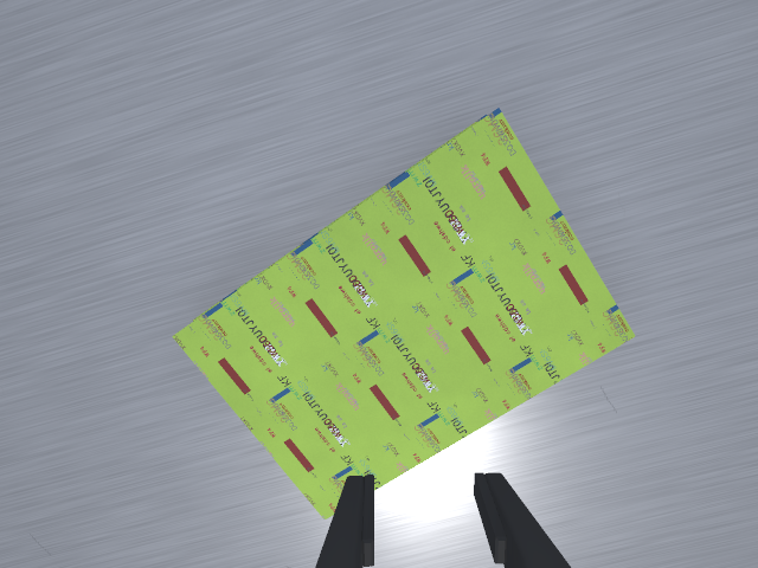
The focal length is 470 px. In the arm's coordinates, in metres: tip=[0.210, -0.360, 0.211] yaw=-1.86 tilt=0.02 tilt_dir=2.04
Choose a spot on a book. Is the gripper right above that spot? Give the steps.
Book: at (409, 318)
Where the gripper would land: (404, 327)
Gap right in the picture ~ 0.002 m
Gap up in the picture ~ 0.004 m
Picture right, in the arm's axes = (cos(yaw), sin(yaw)) = (cos(-1.86), sin(-1.86)) = (-0.285, -0.958)
Picture up, in the arm's axes = (-sin(yaw), cos(yaw)) = (0.958, -0.285)
Move = gap right * picture right + gap up * picture up = 0.002 * (-0.285, -0.958) + 0.004 * (0.958, -0.285) = (0.003, -0.003) m
Goal = tip + move = (0.210, -0.360) + (0.003, -0.003) = (0.213, -0.363) m
Distance to move = sqrt(0.003**2 + (-0.003)**2) = 0.004 m
Lined up (within 0.02 m)? 0.004 < 0.02, so yes
